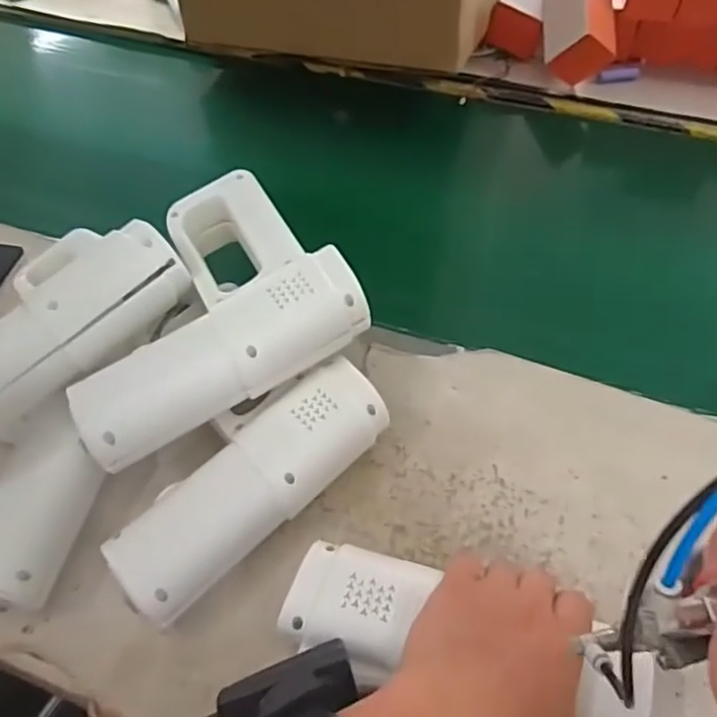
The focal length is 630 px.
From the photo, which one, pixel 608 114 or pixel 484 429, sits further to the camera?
pixel 608 114

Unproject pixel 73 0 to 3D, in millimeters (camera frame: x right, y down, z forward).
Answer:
(-466, -585, 1028)

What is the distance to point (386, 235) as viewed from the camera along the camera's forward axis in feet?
2.76

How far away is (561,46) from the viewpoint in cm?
75.0

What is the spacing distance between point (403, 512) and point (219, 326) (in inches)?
7.45

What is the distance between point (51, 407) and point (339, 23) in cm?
56.0

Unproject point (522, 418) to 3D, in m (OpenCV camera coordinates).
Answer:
(0.128, 0.047, 0.494)

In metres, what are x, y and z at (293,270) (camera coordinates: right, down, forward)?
(-0.047, -0.063, 0.452)

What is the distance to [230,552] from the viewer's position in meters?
0.41

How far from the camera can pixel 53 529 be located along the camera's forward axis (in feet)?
1.44

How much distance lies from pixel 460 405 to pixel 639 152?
1.951 feet

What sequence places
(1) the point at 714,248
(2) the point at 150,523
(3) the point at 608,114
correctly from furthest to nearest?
1. (1) the point at 714,248
2. (3) the point at 608,114
3. (2) the point at 150,523

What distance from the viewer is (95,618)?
0.43 metres

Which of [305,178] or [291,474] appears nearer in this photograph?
[291,474]

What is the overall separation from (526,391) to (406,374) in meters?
0.10

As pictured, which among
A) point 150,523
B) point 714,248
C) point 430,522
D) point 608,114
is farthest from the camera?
point 714,248

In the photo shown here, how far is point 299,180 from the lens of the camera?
0.81 m

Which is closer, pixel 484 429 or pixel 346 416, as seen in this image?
pixel 346 416

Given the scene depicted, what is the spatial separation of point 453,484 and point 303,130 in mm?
550

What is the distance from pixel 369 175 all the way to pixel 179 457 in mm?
480

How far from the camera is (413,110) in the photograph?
82.8 centimetres

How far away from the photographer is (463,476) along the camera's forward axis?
476 millimetres

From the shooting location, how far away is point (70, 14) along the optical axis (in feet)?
3.36
